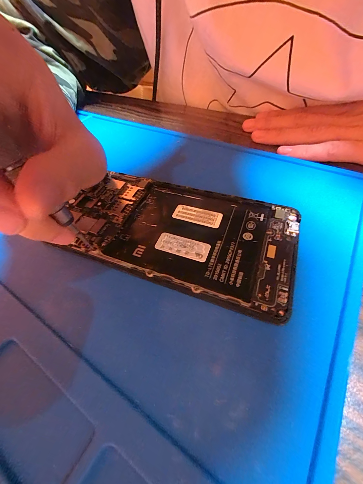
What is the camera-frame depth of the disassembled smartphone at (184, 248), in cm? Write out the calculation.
Opposite edges: (68, 208), (297, 256)
Real size across the view ≈ 14.1 cm
Size in pixels = √((297 − 68)² + (256 − 208)²) = 234 px
Focal length ≈ 210 px
Distance from the camera = focal length × real size ÷ size in pixels = 210 × 14.1 ÷ 234 = 12.7 cm
